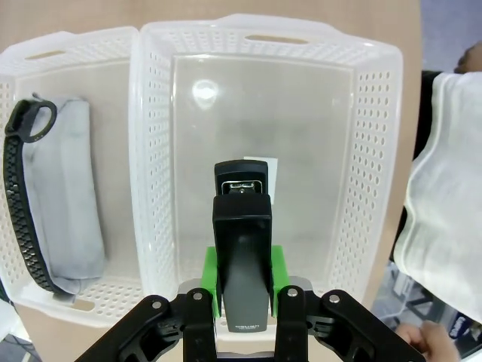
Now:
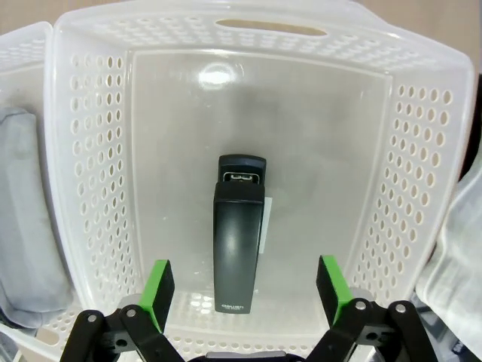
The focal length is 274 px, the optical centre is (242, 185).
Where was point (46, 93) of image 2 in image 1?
[133, 74]
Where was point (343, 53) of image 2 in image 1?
[319, 55]
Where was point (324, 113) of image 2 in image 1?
[309, 97]
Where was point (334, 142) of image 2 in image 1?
[318, 116]
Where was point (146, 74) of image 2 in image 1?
[186, 73]
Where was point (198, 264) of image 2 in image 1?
hidden
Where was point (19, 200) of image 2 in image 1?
[70, 173]
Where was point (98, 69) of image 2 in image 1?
[160, 65]
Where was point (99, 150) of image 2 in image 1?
[158, 121]
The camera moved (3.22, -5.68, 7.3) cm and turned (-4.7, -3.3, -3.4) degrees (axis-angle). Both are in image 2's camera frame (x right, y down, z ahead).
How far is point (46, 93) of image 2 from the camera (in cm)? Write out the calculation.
In image 1: (133, 74)
Lens distortion: too large to triangulate
Estimated depth ≈ 10.6 cm
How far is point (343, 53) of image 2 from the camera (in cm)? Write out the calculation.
In image 1: (319, 55)
Lens distortion: too large to triangulate
Estimated depth ≈ 14.2 cm
